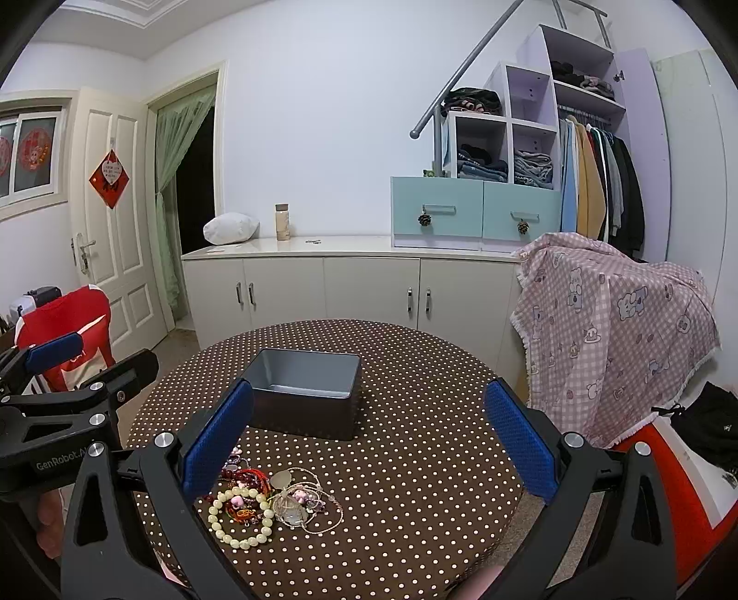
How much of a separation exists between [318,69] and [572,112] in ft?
4.574

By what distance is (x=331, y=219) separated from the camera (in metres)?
1.516

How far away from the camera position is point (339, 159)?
1.389m

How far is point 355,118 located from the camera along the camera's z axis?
51.04 inches

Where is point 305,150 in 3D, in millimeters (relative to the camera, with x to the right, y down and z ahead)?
(-350, -830, 1392)

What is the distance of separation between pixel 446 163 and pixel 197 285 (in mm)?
1269

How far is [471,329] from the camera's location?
110.4 centimetres

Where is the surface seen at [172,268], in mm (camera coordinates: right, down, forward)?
(-1687, -281, 2020)

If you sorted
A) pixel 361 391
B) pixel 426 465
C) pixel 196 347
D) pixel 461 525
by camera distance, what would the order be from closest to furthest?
1. pixel 461 525
2. pixel 426 465
3. pixel 361 391
4. pixel 196 347

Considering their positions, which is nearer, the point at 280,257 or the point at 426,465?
the point at 426,465

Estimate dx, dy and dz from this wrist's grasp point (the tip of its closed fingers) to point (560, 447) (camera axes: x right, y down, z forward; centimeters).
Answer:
(5.4, 0.5, -7.0)

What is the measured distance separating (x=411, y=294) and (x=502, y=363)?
52.1 cm

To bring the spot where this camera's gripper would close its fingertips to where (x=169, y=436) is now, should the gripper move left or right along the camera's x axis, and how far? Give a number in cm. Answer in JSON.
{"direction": "left", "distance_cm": 6.0}

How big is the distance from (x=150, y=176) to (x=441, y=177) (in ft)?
7.110

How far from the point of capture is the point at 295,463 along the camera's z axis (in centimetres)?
26.9

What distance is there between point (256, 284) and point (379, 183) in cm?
80.9

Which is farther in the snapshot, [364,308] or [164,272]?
[164,272]

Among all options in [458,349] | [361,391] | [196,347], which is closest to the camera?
[361,391]

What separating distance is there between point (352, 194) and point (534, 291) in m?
1.025

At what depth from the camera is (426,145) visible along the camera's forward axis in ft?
4.263

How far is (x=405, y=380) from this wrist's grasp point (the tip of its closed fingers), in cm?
30.6

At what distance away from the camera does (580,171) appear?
83.2 cm

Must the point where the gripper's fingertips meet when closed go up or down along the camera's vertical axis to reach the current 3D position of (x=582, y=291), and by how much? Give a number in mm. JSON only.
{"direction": "up", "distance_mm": 66}

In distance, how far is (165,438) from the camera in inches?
2.37

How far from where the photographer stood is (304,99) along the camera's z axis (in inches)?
50.38

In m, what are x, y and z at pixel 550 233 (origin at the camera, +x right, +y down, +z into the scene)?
(0.715, -0.264, 0.932)

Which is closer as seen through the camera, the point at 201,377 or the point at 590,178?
the point at 201,377
